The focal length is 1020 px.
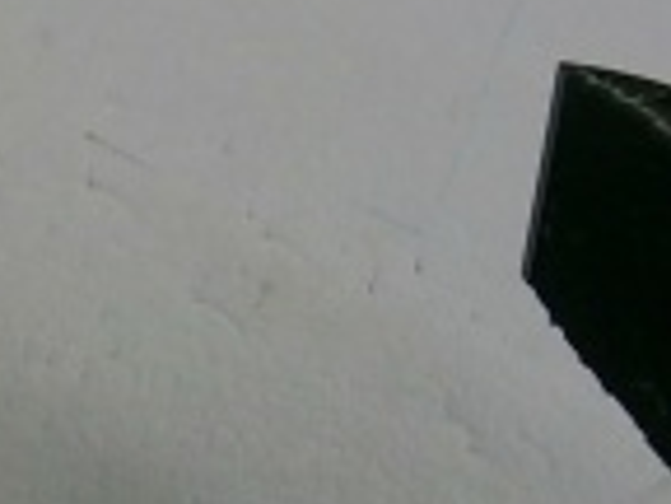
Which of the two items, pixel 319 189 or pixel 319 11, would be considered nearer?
pixel 319 189

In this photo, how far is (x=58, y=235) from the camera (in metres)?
0.175

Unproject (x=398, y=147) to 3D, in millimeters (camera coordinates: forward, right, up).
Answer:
(207, 11, 21)

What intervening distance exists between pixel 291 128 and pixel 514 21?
65 millimetres

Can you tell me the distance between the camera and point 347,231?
19.3 centimetres

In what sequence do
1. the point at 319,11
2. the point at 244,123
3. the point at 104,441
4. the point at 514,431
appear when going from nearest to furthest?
the point at 104,441 → the point at 514,431 → the point at 244,123 → the point at 319,11

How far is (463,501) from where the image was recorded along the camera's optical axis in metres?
0.170

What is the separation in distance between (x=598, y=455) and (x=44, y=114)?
0.373ft

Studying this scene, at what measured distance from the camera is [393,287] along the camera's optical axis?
0.189 metres

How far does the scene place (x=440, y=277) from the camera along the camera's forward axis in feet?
0.631

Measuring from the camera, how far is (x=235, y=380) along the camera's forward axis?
0.170 metres

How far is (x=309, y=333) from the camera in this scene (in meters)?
0.179

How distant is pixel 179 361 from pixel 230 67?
2.70 inches

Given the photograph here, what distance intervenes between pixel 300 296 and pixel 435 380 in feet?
0.086

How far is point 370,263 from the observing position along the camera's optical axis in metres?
0.190

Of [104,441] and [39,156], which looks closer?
[104,441]

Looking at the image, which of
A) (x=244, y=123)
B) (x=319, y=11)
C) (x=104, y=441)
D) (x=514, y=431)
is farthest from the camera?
(x=319, y=11)

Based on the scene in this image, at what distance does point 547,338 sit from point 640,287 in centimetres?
9.0

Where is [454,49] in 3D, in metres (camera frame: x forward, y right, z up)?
(0.227, 0.024, 0.044)

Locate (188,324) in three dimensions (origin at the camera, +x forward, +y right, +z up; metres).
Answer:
(0.173, -0.025, -0.012)

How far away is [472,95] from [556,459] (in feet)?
0.257

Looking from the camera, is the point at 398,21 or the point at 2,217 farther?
the point at 398,21

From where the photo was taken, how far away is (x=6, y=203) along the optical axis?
17.5cm
